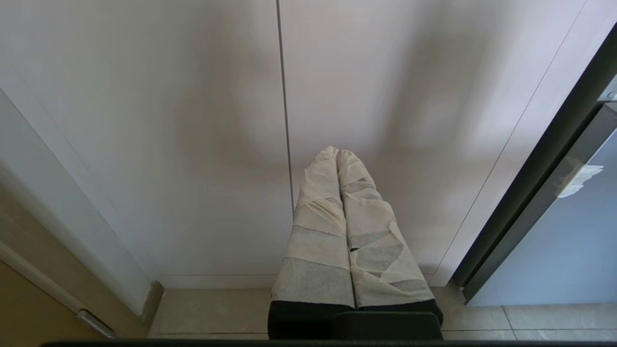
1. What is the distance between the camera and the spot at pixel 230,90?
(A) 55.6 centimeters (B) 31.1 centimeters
A
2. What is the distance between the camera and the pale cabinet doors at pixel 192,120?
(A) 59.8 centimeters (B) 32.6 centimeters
A
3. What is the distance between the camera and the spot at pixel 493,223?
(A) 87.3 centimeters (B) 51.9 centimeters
A
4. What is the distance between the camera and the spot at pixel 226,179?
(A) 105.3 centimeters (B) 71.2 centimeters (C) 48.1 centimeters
B
